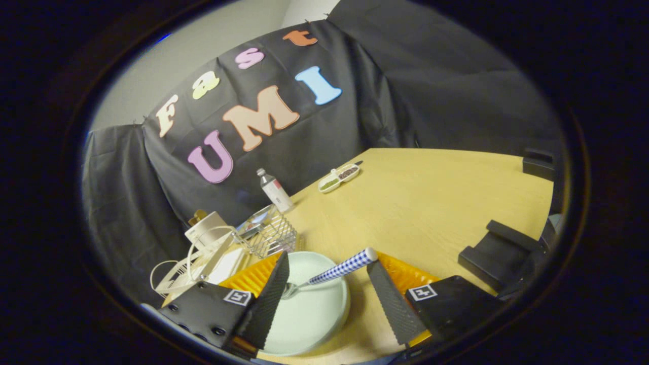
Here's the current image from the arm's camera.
> The point at (432, 235) — depth?
[A] 16.0 centimetres
[B] 35.2 centimetres
[A]
> Can you tell how far the point at (321, 120) is from the camera?
[A] 40.8 centimetres
[B] 83.4 centimetres
[C] 9.7 centimetres
[D] 19.9 centimetres
[B]
> Please tell me the depth of the point at (350, 93) as seen from the camera.
[A] 76.5 centimetres
[B] 38.0 centimetres
[C] 310.3 centimetres
[D] 154.0 centimetres
[A]
> What's the z-distance of the point at (296, 156) from the camera?
[A] 866.4 centimetres
[B] 405.0 centimetres
[C] 189.3 centimetres
[D] 88.5 centimetres
[D]
> Find the real distance, not the image one, between the point at (293, 70) and the point at (314, 105).
[A] 22.7 centimetres
[B] 49.5 centimetres
[C] 33.5 centimetres
[D] 73.1 centimetres
[C]
> What's the range from the camera to the point at (314, 105)?
[A] 80.9 centimetres
[B] 25.3 centimetres
[C] 45.3 centimetres
[D] 14.2 centimetres
[A]
> Distance from the point at (296, 156) to the point at (293, 96)?
[A] 60.1 centimetres
[B] 41.2 centimetres
[C] 28.2 centimetres
[B]
